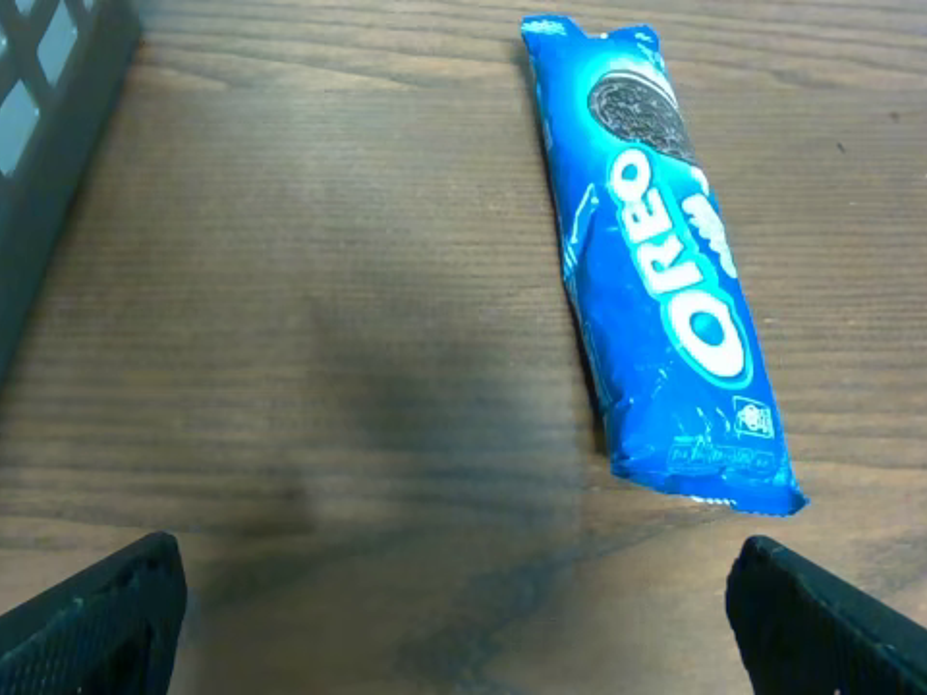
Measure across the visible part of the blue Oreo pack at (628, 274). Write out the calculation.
Actual size ≈ 5.2 cm
Endpoints: (567, 293), (726, 245)
Apparent size = √((726 - 567)² + (293 - 245)²) = 166 px
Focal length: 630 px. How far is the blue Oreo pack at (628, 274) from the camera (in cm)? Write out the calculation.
Distance from the camera = focal length · actual size / apparent size = 630 · 5.2 / 166 = 19.7 cm
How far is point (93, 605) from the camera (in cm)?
7.3
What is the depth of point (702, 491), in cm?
16.9
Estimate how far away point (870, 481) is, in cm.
19.4
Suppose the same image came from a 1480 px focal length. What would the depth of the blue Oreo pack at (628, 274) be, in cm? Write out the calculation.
Distance from the camera = focal length · actual size / apparent size = 1480 · 5.2 / 166 = 46.4 cm
